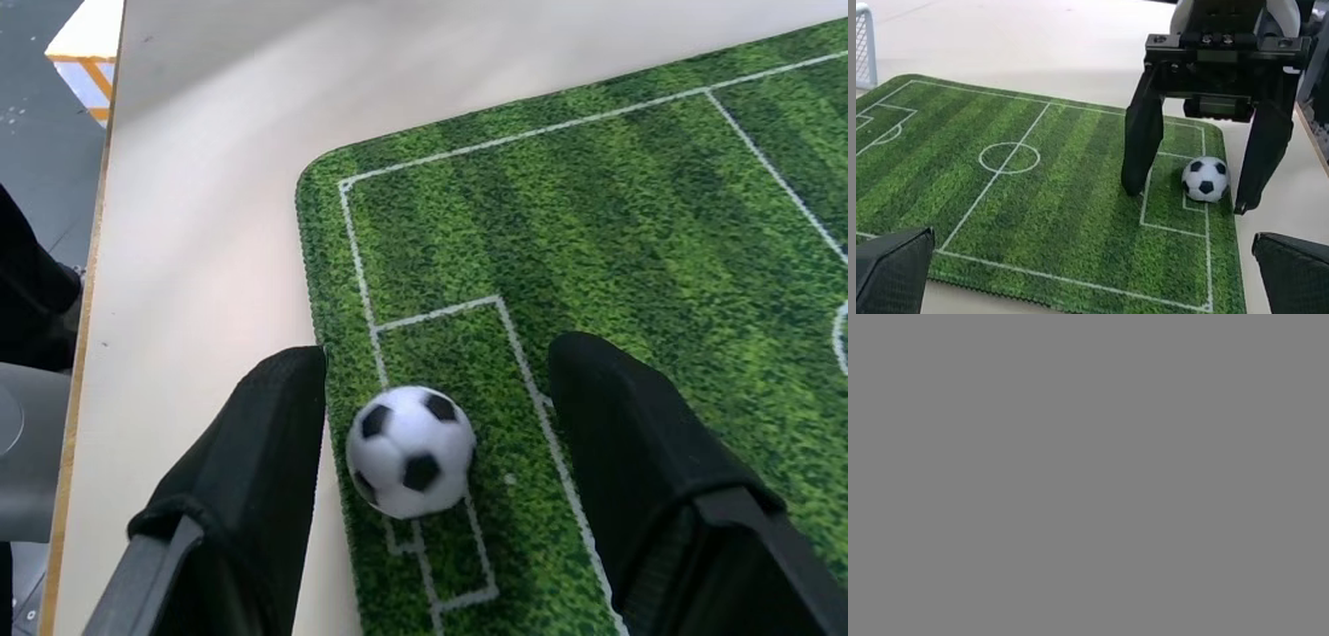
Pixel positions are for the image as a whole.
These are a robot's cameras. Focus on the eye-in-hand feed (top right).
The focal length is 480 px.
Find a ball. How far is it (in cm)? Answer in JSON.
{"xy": [1203, 178], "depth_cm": 23.4}
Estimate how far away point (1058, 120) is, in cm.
31.1
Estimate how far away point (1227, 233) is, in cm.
21.5
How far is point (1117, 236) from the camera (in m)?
0.21
